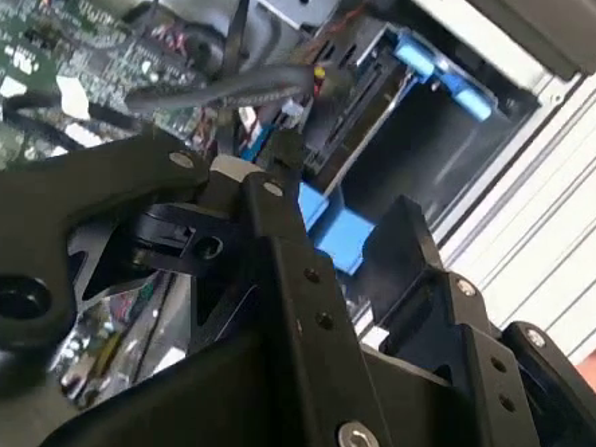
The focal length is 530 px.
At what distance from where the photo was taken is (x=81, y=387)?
0.403 m

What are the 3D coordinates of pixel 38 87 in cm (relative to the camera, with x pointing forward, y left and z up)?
(33.6, 16.2, 8.5)

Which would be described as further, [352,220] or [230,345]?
[352,220]

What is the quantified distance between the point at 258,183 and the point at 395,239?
4.7 centimetres

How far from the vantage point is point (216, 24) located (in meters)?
0.334

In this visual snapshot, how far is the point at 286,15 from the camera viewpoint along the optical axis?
0.250m

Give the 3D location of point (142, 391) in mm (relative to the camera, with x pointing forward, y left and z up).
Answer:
(67, 19, -21)

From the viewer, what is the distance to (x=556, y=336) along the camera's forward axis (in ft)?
1.517

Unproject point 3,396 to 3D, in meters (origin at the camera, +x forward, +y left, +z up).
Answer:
(0.065, 0.035, -0.021)

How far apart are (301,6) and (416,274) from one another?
6.72 inches

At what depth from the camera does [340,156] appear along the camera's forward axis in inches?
8.95

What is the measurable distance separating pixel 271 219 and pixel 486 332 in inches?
1.97

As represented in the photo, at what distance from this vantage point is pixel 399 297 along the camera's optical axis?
0.417ft

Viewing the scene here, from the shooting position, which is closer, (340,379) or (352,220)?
(340,379)

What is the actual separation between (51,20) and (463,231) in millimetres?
321

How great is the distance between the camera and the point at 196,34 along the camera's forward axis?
31.9cm

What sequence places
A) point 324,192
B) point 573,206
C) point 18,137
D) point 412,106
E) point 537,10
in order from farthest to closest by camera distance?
1. point 573,206
2. point 18,137
3. point 412,106
4. point 324,192
5. point 537,10

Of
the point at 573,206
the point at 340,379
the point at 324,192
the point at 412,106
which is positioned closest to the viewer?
the point at 340,379

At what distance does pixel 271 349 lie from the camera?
8.0cm

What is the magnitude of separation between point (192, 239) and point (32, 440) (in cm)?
4.8

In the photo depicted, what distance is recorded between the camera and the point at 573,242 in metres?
0.424

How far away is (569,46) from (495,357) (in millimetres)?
146

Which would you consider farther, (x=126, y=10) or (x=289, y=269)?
(x=126, y=10)
